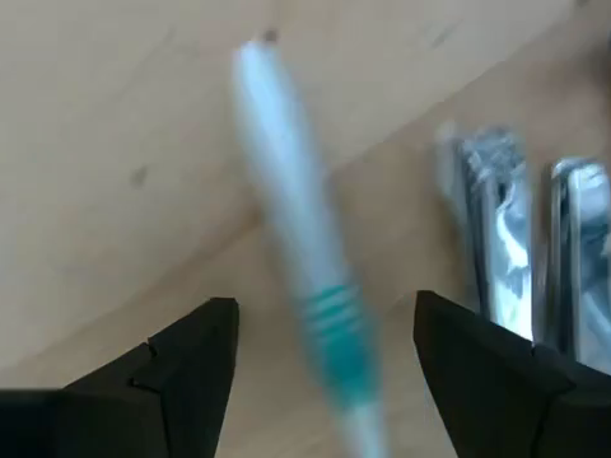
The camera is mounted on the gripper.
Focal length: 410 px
Estimate the straight-line distance from the gripper tips to the toothbrush located at (326, 312). Use cm.
The toothbrush located at (326, 312) is 0.9 cm away.
